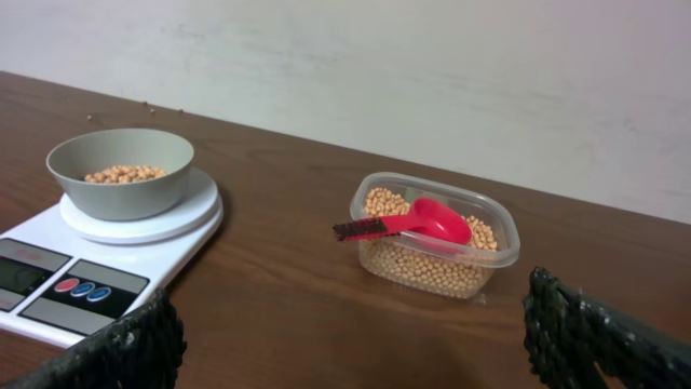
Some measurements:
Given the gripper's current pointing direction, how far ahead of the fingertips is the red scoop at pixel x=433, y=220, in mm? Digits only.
214

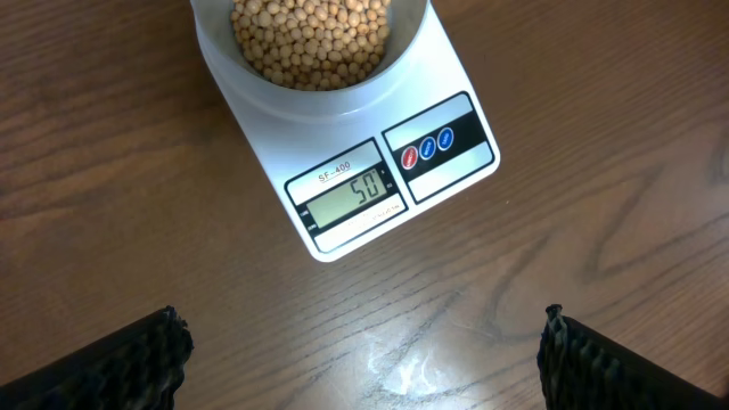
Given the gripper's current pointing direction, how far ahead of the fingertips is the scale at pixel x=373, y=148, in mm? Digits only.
168

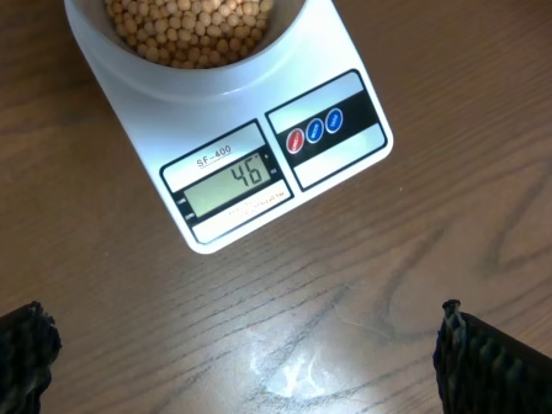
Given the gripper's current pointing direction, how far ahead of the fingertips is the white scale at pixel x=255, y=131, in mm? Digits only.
168

